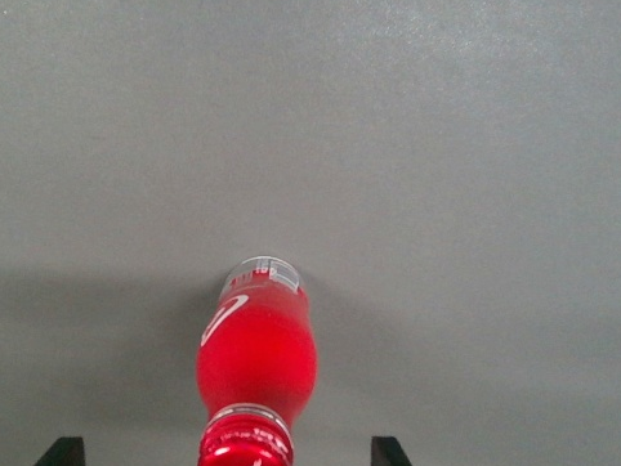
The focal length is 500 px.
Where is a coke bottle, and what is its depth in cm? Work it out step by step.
Position in the image: (257, 350)
Edge pixels: (199, 388), (313, 388)
Size in the image = 313 − 199 = 114 px
True size ≈ 4.3 cm
Distance = focal length × true size / size in the image = 500 × 4.3 / 114 = 18.9 cm
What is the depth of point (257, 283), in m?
0.250
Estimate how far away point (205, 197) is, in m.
0.299
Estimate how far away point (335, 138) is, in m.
0.289
